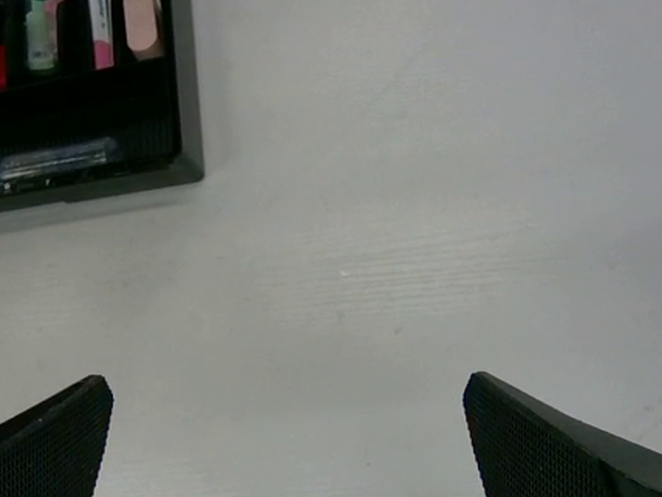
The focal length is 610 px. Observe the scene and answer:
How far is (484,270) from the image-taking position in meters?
0.405

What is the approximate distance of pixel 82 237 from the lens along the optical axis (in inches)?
17.36

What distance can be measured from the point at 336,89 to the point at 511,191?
5.55 inches

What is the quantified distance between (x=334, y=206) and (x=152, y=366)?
16.9 cm

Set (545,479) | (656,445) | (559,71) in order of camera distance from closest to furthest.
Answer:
(545,479)
(656,445)
(559,71)

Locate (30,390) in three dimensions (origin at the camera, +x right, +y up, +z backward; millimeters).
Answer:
(-218, -102, -419)

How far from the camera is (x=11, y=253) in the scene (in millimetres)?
444

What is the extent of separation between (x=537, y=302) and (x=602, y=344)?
4.7 centimetres

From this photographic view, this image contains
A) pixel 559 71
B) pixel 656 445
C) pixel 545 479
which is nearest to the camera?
pixel 545 479

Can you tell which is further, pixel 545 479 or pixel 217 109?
pixel 217 109

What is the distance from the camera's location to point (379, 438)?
0.388 m

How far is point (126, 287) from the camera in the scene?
42.9 cm

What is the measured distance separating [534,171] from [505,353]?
0.403ft

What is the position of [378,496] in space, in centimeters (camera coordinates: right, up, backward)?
(3.0, -15.9, -38.0)

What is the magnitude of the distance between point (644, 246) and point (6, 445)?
0.398 metres

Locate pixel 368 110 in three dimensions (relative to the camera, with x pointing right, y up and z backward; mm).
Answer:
(26, 96, -439)

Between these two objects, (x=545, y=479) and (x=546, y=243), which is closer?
(x=545, y=479)

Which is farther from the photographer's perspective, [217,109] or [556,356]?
[217,109]

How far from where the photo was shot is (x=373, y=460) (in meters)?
0.385

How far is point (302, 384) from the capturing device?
40.1 centimetres

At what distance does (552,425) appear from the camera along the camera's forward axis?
10.4 cm

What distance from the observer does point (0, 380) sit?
1.388ft
